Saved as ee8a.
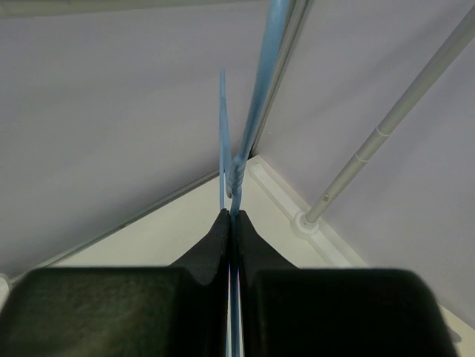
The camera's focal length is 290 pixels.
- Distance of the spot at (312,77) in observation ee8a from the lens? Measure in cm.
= 52.4
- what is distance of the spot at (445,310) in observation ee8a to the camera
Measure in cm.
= 50.0
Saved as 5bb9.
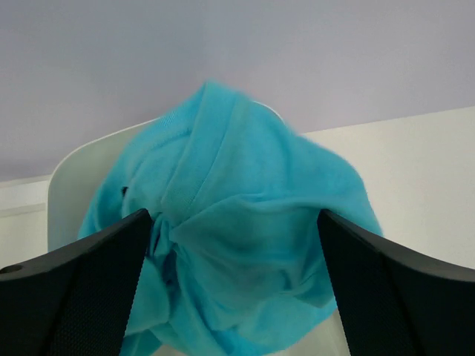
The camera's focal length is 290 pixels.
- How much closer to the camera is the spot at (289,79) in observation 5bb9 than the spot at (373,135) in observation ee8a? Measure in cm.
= 12.3
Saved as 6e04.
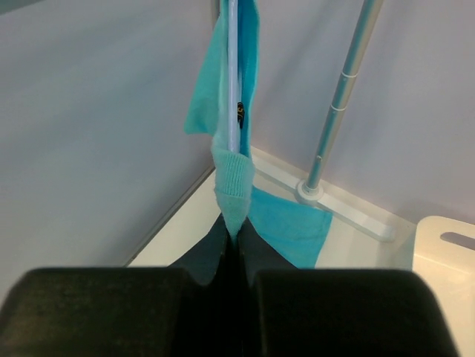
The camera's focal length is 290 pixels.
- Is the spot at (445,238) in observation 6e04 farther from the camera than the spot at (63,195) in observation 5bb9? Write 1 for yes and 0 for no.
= 1
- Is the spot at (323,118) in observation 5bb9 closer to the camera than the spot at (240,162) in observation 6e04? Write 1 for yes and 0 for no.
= 0
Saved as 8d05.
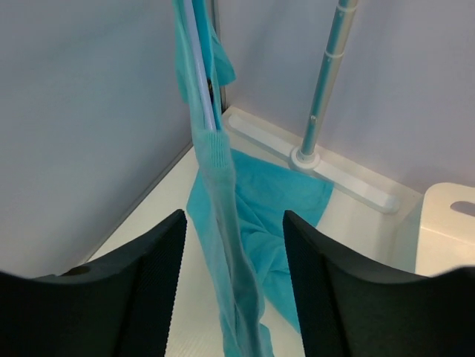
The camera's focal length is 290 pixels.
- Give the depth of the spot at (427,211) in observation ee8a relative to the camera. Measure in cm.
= 46.9
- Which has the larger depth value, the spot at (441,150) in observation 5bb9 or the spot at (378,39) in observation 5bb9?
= spot at (441,150) in observation 5bb9
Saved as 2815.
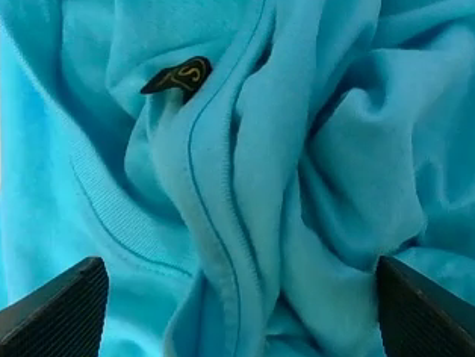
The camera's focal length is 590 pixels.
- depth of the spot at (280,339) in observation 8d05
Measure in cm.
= 41.8
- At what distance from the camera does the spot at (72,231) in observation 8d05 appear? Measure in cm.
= 48.1
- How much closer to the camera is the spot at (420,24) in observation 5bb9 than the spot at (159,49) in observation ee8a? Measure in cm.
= 11.5
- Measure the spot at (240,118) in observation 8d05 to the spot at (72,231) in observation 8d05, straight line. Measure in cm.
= 39.0
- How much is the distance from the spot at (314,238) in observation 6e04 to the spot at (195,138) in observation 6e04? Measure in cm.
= 32.3
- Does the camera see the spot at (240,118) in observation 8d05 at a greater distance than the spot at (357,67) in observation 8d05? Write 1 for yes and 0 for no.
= 1
